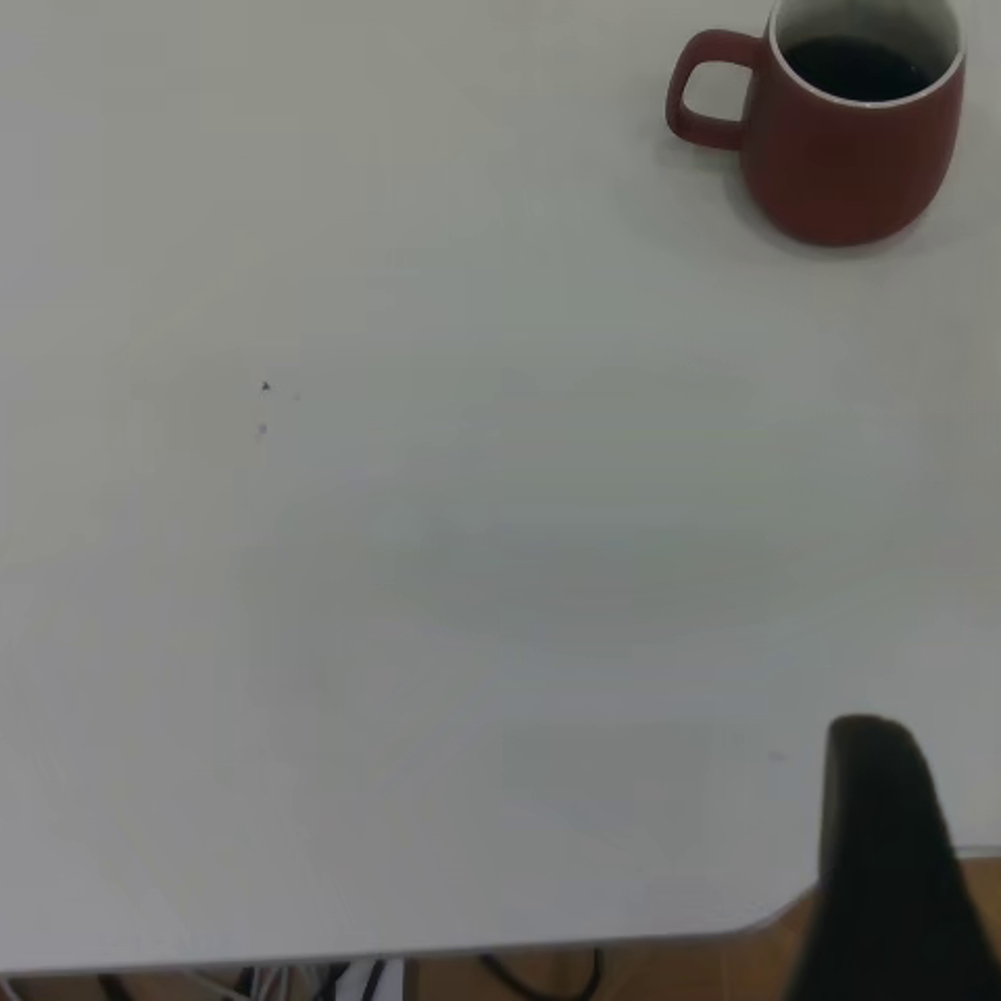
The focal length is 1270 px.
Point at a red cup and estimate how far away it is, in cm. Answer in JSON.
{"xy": [851, 130], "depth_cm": 49.3}
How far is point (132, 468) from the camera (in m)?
0.521
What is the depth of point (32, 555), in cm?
50.6
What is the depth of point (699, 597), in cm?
49.4
